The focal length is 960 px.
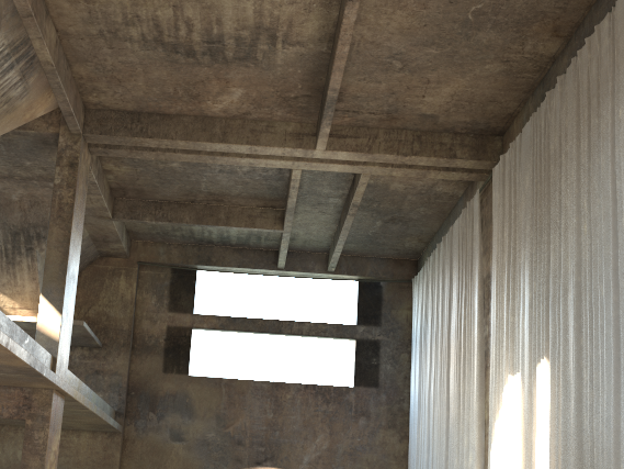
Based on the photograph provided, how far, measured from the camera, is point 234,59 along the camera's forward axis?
1659 centimetres

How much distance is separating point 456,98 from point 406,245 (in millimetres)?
9363

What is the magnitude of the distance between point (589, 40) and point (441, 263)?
10.2m

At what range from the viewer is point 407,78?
17013mm

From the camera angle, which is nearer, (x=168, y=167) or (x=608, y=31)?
(x=608, y=31)

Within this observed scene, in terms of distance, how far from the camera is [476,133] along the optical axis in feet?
62.8

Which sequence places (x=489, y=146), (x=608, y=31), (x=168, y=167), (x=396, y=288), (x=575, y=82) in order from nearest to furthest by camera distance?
(x=608, y=31) < (x=575, y=82) < (x=489, y=146) < (x=168, y=167) < (x=396, y=288)

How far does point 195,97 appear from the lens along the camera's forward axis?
18.1 metres

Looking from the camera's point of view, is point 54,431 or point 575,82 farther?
point 54,431

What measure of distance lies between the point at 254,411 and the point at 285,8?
14479 mm

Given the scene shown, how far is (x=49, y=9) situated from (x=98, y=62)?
179cm

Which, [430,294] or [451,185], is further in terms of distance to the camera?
[430,294]

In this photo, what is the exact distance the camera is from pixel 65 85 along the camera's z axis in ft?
55.1

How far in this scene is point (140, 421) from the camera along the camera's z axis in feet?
86.5

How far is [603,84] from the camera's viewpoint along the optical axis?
13267 mm

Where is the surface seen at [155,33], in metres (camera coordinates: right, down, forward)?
(-2.56, -3.25, 15.81)

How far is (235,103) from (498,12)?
18.0 ft

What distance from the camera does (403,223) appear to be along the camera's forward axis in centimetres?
2478

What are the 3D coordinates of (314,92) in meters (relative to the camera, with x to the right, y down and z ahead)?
(0.02, -2.54, 17.69)

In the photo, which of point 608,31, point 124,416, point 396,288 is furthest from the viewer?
point 396,288

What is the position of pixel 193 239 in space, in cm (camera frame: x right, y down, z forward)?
(-335, 16, 2715)

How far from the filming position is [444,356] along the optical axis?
22.2 metres

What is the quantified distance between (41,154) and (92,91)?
2471mm
